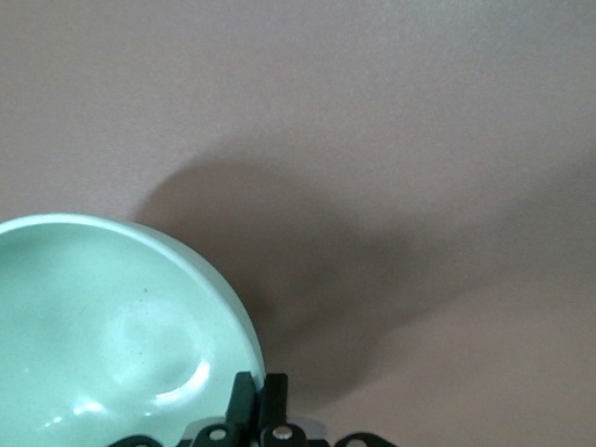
Find the distance between the green bowl at (69, 346) and the camera. Roughly is fine.
7 in
What is the depth value of the point at (298, 401)? Roughly is fine.
9 in
What distance is the point at (108, 336) from the camera at? Roughly is fine.
7 in
I want to know how far the point at (23, 330) is from the camera. Roughly is fine.
7 in
I want to know how far the point at (340, 146) is from the camera. Roughly is fine.
8 in
Please tell me the depth of the point at (430, 172) as seen from the camera. Roughly is fine.
7 in
The point at (501, 114) — depth? Roughly is fine.
7 in
How far away does the point at (552, 372) sit from the point where this was shot? Roughly is fine.
8 in
